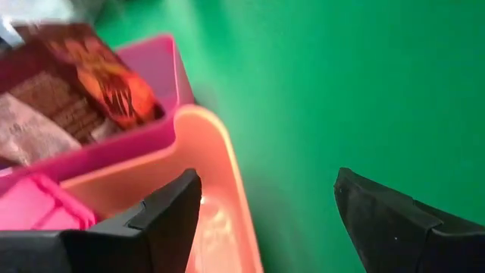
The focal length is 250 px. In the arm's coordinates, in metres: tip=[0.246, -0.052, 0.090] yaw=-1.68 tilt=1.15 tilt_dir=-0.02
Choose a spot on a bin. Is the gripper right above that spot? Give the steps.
Bin: at (224, 252)
Where the gripper would land: (283, 246)
Error right in the picture ≈ -0.039 m
Error up in the picture ≈ -0.002 m
Picture right, in the arm's axes = (cos(yaw), sin(yaw)) = (cos(-1.68), sin(-1.68)) = (-0.109, -0.994)
Picture up, in the arm's axes = (-sin(yaw), cos(yaw)) = (0.994, -0.109)
Move = error right × picture right + error up × picture up = -0.039 × (-0.109, -0.994) + (-0.002) × (0.994, -0.109) = (0.002, 0.039) m
Target = tip + move = (0.246, -0.052) + (0.002, 0.039) = (0.248, -0.013) m
Length of the move = √(0.002² + 0.039²) = 0.039 m
Lined up (within 0.02 m)? 0.039 ≥ 0.02, so no
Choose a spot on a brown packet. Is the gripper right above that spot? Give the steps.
Brown packet: at (122, 93)
Where the gripper would land: (283, 246)
Error right in the picture ≈ -0.107 m
Error up in the picture ≈ 0.096 m
Picture right, in the arm's axes = (cos(yaw), sin(yaw)) = (cos(-1.68), sin(-1.68)) = (-0.109, -0.994)
Picture up, in the arm's axes = (-sin(yaw), cos(yaw)) = (0.994, -0.109)
Move = error right × picture right + error up × picture up = -0.107 × (-0.109, -0.994) + 0.096 × (0.994, -0.109) = (0.107, 0.096) m
Target = tip + move = (0.246, -0.052) + (0.107, 0.096) = (0.353, 0.044) m
Length of the move = √(0.107² + 0.096²) = 0.144 m
Lined up (within 0.02 m)? 0.144 ≥ 0.02, so no
